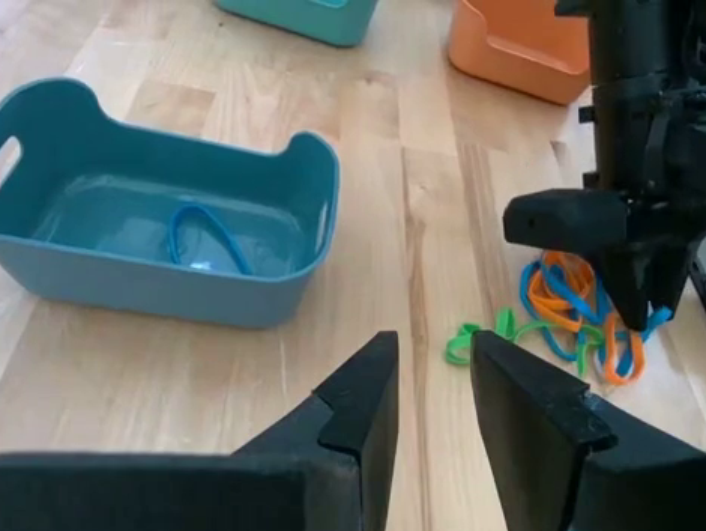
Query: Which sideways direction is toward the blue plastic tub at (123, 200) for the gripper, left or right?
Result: left
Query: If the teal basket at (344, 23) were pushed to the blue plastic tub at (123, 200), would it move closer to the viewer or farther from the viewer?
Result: closer
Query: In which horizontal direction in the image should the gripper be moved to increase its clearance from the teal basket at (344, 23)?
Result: right
